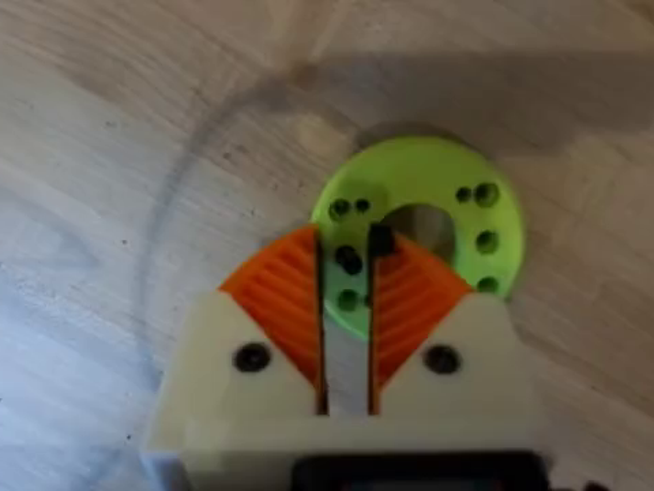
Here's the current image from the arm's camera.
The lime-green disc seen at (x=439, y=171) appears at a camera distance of 8 inches.
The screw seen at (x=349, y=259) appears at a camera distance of 8 inches.
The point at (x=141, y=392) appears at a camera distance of 10 inches.
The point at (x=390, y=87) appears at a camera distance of 9 inches.
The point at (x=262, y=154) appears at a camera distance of 9 inches.
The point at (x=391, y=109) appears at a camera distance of 9 inches.
